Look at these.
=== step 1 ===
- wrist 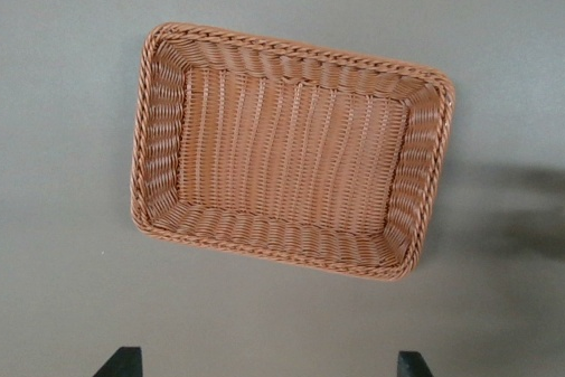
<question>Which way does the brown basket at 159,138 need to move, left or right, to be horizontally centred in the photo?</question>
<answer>Right.</answer>
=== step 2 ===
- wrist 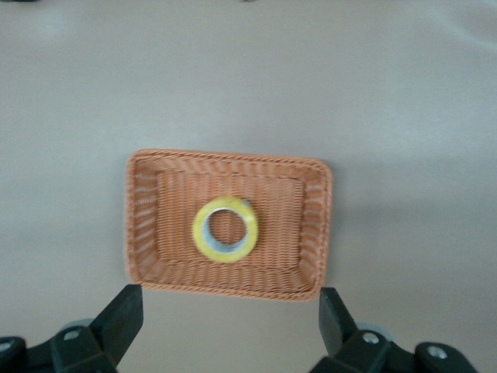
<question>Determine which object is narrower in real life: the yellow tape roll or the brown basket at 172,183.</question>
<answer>The yellow tape roll.</answer>
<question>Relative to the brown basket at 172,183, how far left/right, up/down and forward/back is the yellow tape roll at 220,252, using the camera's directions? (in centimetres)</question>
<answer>Right: 9.3 cm, down: 12.3 cm and back: 3.2 cm.</answer>
